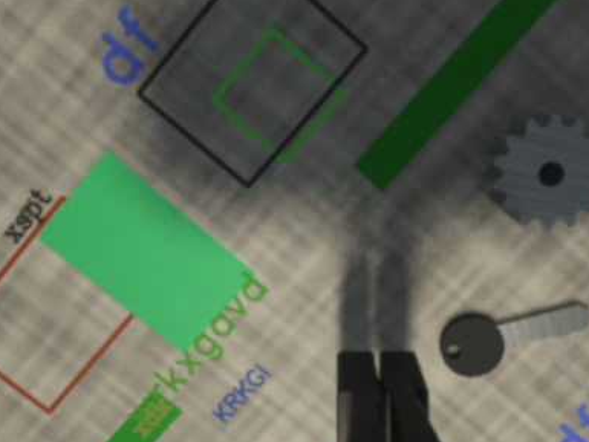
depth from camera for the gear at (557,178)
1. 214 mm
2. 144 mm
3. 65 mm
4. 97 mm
2. 144 mm
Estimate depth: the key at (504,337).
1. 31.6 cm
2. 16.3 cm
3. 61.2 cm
2. 16.3 cm
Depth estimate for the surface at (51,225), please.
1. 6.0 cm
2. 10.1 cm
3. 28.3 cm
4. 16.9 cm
4. 16.9 cm
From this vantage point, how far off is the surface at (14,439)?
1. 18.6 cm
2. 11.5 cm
1. 18.6 cm
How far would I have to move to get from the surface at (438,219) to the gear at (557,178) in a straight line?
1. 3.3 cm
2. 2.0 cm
1. 3.3 cm
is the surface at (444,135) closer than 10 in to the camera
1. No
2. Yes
2. Yes
